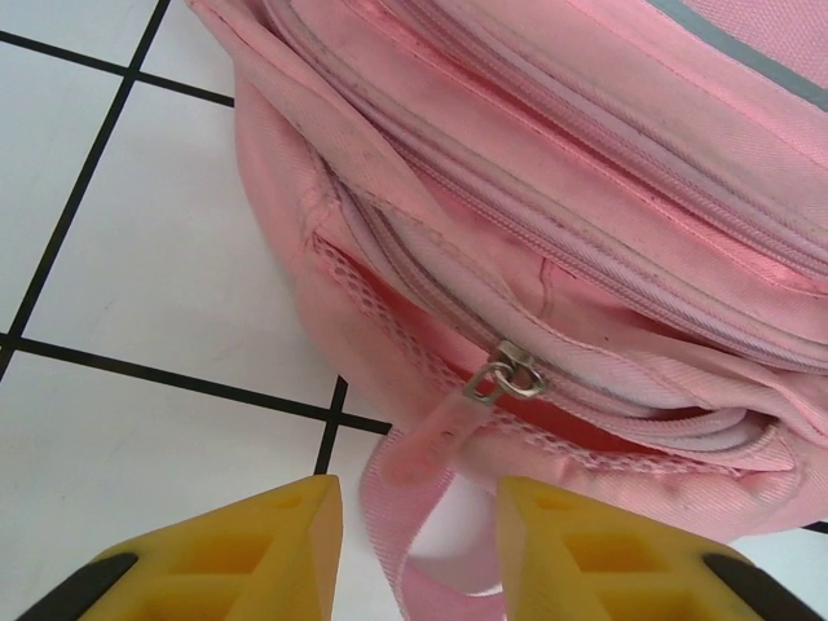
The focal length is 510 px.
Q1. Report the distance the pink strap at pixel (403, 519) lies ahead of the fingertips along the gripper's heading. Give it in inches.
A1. 1.6 inches

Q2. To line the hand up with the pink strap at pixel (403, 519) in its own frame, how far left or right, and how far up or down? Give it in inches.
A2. left 0.2 inches, down 2.0 inches

